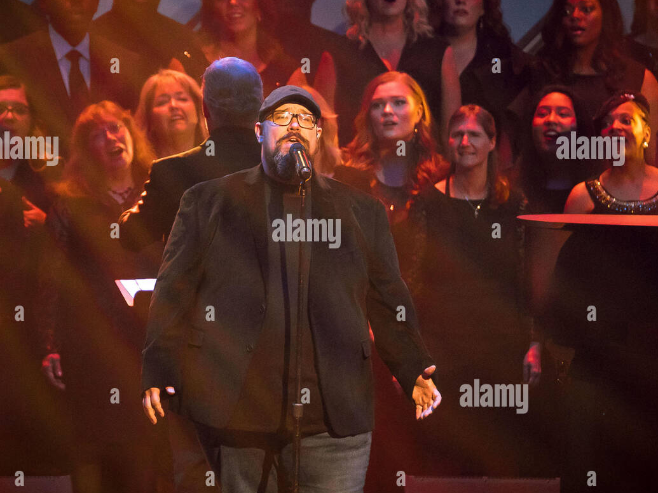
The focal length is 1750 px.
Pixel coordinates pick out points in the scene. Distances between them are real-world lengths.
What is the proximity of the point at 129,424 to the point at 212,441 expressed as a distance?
3081 millimetres

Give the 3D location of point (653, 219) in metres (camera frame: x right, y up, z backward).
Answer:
(1.63, 0.14, -8.83)

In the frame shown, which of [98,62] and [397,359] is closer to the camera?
[397,359]

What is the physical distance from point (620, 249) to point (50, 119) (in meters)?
3.69

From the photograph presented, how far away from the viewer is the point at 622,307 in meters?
7.06

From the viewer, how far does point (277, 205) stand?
667cm

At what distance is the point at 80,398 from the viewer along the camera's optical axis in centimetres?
948

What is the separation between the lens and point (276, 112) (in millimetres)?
6710

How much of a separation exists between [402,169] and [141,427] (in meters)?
2.01

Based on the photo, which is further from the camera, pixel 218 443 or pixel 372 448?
pixel 372 448

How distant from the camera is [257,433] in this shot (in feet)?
20.8

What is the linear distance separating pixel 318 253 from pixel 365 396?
57 cm

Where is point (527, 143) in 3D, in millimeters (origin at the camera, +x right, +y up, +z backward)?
(1095, 570, -9692)

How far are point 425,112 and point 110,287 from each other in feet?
6.49

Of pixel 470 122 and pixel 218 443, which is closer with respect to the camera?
pixel 218 443

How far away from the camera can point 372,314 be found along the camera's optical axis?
6923 mm

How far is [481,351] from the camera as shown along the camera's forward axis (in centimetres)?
959

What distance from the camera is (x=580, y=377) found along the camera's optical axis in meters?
8.67

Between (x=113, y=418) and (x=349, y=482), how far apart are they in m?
3.27

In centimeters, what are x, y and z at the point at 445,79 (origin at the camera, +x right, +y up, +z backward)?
(64, 92, -968)

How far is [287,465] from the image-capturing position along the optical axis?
6367mm
